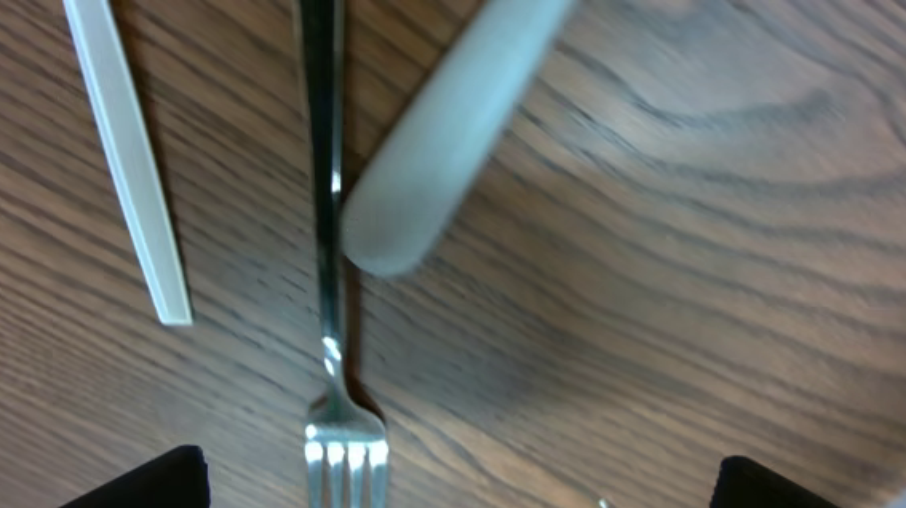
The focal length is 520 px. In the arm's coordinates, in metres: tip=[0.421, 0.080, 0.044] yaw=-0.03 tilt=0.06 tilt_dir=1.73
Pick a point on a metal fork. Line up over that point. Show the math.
Metal fork: at (345, 436)
Where the gripper would land: (462, 341)
Gap right in the image ≈ -0.035 m
Gap up in the image ≈ -0.033 m
Image right, in the arm's axes = (cos(yaw), sin(yaw)) = (cos(-0.03), sin(-0.03)) = (1.000, -0.030)
Image up, in the arm's axes = (-sin(yaw), cos(yaw)) = (0.030, 1.000)
Move = gap right · image right + gap up · image up = -0.035 · (1.000, -0.030) + (-0.033) · (0.030, 1.000) = (-0.036, -0.032) m
New position = tip + move = (0.421, 0.080) + (-0.036, -0.032) = (0.385, 0.048) m
Length of the move = √((-0.036)² + (-0.032)²) = 0.048 m
Lined up already (within 0.02 m)? 0.048 ≥ 0.02, so no
